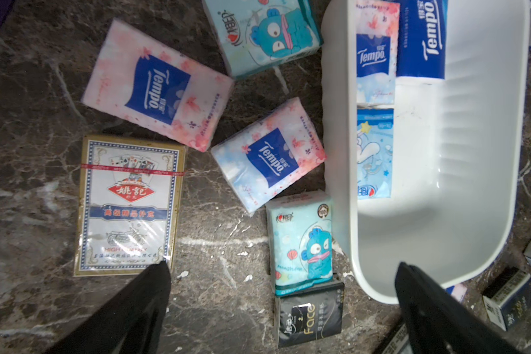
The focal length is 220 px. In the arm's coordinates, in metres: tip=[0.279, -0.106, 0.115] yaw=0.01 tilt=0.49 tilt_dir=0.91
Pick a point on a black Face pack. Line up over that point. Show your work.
Black Face pack: pixel (309, 315)
Where the gripper would land: (256, 213)
Offset right in the image ≈ 0.046 m
Offset up in the image ≈ -0.094 m
Image right, in the arm's axes = (cos(yaw), sin(yaw)) = (cos(0.01), sin(0.01)) = (1.000, 0.010)
Image up, in the arm's axes = (-sin(yaw), cos(yaw)) = (-0.010, 1.000)
Move = offset right · image right + offset up · image up = 0.046 · (1.000, 0.010) + (-0.094) · (-0.010, 1.000) = (0.047, -0.094) m
Goal = tip + move = (0.279, -0.106) + (0.047, -0.094) = (0.326, -0.200) m
Length of the move = √(0.047² + (-0.094)²) = 0.105 m
Already lined up (within 0.02 m)? 0.105 ≥ 0.02, so no
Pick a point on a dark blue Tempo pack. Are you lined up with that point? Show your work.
Dark blue Tempo pack: pixel (420, 28)
Where the gripper would land: (256, 213)
Offset right in the image ≈ 0.134 m
Offset up in the image ≈ 0.134 m
Image right, in the arm's axes = (cos(yaw), sin(yaw)) = (cos(0.01), sin(0.01)) = (1.000, 0.010)
Image up, in the arm's axes = (-sin(yaw), cos(yaw)) = (-0.010, 1.000)
Move = offset right · image right + offset up · image up = 0.134 · (1.000, 0.010) + 0.134 · (-0.010, 1.000) = (0.133, 0.135) m
Goal = tip + move = (0.279, -0.106) + (0.133, 0.135) = (0.412, 0.029) m
Length of the move = √(0.133² + 0.135²) = 0.190 m
Lined up (within 0.02 m)? 0.190 ≥ 0.02, so no
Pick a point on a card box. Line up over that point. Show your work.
Card box: pixel (128, 204)
Where the gripper would land: (256, 213)
Offset right in the image ≈ -0.083 m
Offset up in the image ≈ 0.012 m
Image right, in the arm's axes = (cos(yaw), sin(yaw)) = (cos(0.01), sin(0.01)) = (1.000, 0.010)
Image up, in the arm's axes = (-sin(yaw), cos(yaw)) = (-0.010, 1.000)
Move = offset right · image right + offset up · image up = -0.083 · (1.000, 0.010) + 0.012 · (-0.010, 1.000) = (-0.083, 0.011) m
Goal = tip + move = (0.279, -0.106) + (-0.083, 0.011) = (0.196, -0.095) m
Length of the move = √((-0.083)² + 0.011²) = 0.084 m
Already lined up (within 0.02 m)? 0.084 ≥ 0.02, so no
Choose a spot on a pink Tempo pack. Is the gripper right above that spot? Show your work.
Pink Tempo pack: pixel (158, 83)
Where the gripper would land: (256, 213)
Offset right in the image ≈ -0.059 m
Offset up in the image ≈ 0.085 m
Image right, in the arm's axes = (cos(yaw), sin(yaw)) = (cos(0.01), sin(0.01)) = (1.000, 0.010)
Image up, in the arm's axes = (-sin(yaw), cos(yaw)) = (-0.010, 1.000)
Move = offset right · image right + offset up · image up = -0.059 · (1.000, 0.010) + 0.085 · (-0.010, 1.000) = (-0.060, 0.084) m
Goal = tip + move = (0.279, -0.106) + (-0.060, 0.084) = (0.219, -0.022) m
Length of the move = √((-0.060)² + 0.084²) = 0.103 m
Lined up (within 0.02 m)? 0.103 ≥ 0.02, so no
